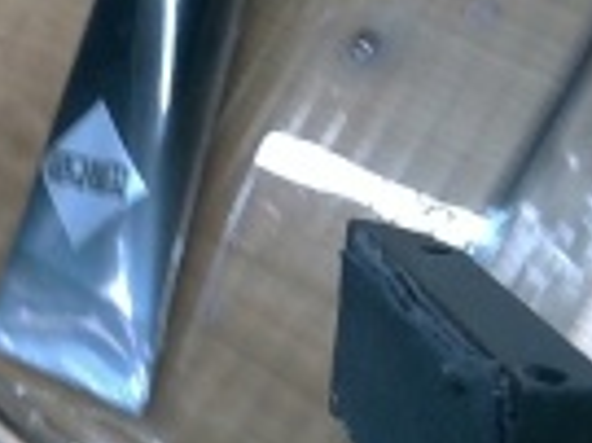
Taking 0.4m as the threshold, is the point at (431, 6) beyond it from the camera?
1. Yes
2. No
2. No
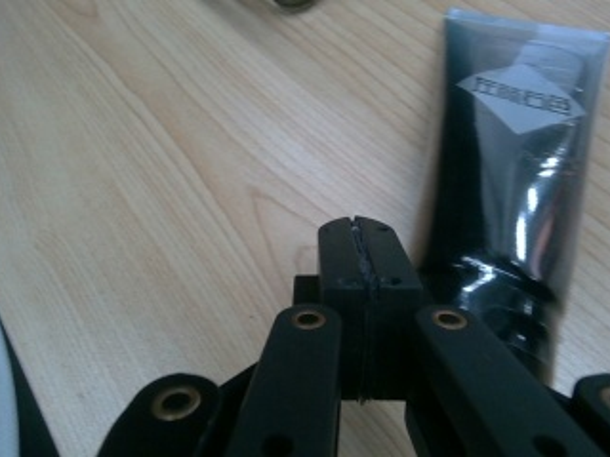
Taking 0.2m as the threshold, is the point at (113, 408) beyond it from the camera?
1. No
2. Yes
1. No
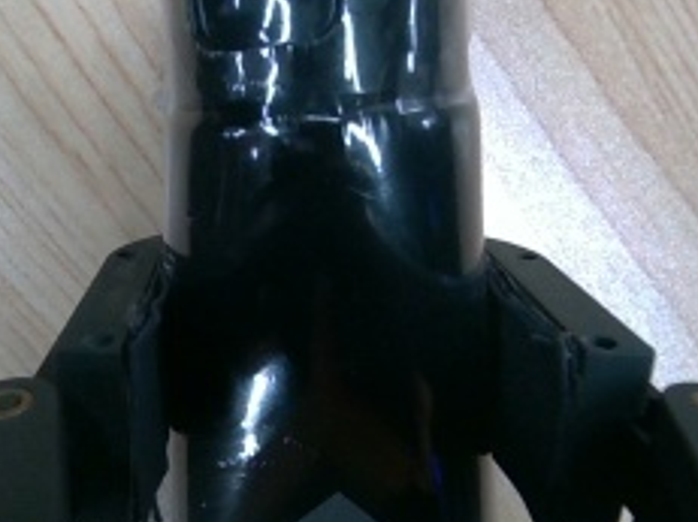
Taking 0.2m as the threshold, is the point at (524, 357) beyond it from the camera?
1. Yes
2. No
2. No
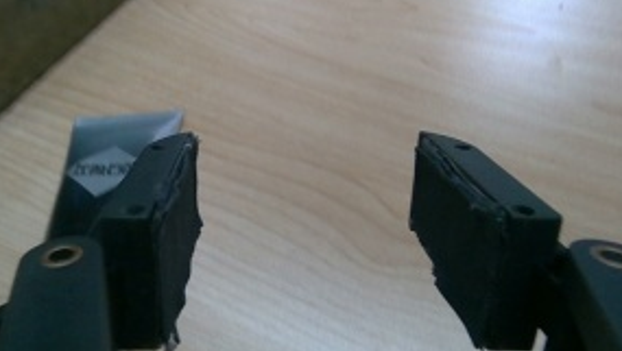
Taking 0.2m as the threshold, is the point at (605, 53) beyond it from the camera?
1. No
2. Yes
2. Yes
